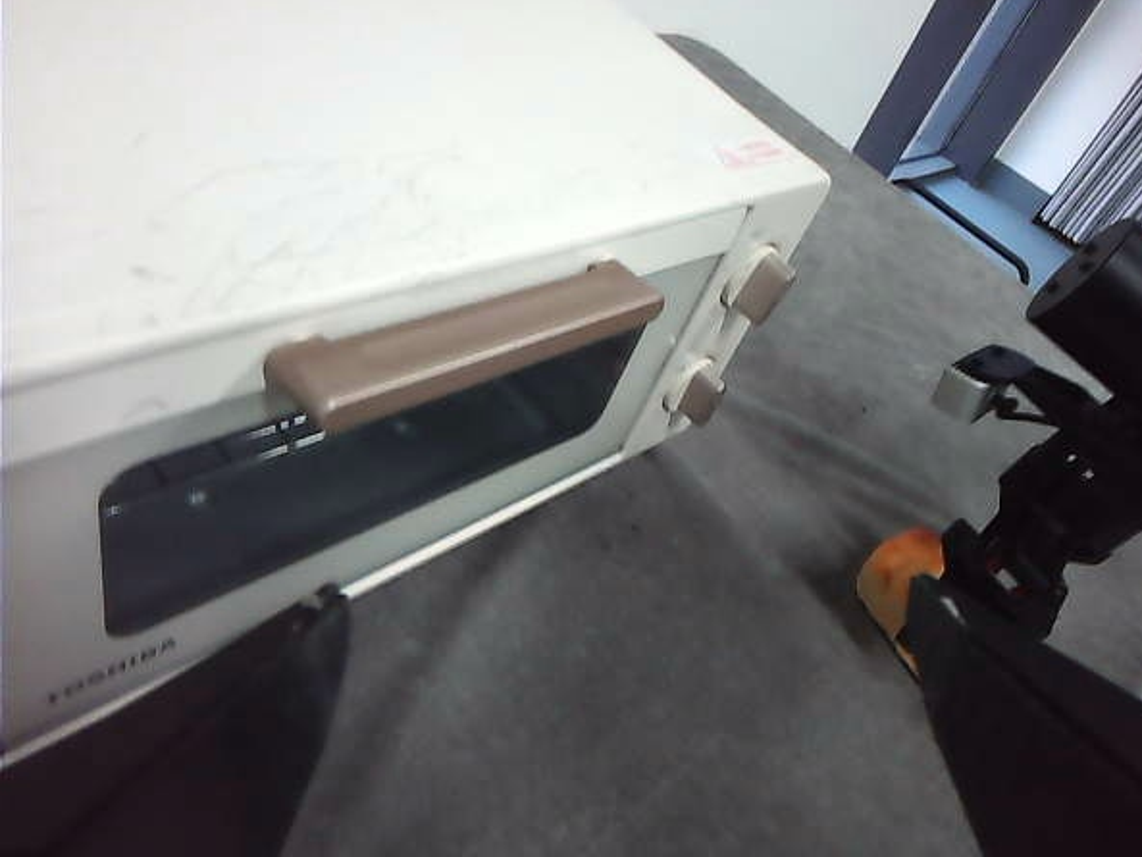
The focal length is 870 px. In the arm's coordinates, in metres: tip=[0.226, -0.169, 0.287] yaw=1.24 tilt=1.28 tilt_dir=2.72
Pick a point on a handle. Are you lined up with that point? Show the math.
Handle: at (357, 380)
Spot straight below the gripper: below the picture
Gap right in the picture ≈ -0.059 m
Gap up in the picture ≈ 0.110 m
Picture right, in the arm's axes = (cos(yaw), sin(yaw)) = (cos(1.24), sin(1.24)) = (0.325, 0.946)
Picture up, in the arm's axes = (-sin(yaw), cos(yaw)) = (-0.946, 0.325)
Move = gap right × picture right + gap up × picture up = -0.059 × (0.325, 0.946) + 0.110 × (-0.946, 0.325) = (-0.123, -0.020) m
Target = tip + move = (0.226, -0.169) + (-0.123, -0.020) = (0.103, -0.189) m
Length of the move = √((-0.123)² + (-0.020)²) = 0.125 m
Lined up (within 0.02 m)? 0.125 ≥ 0.02, so no
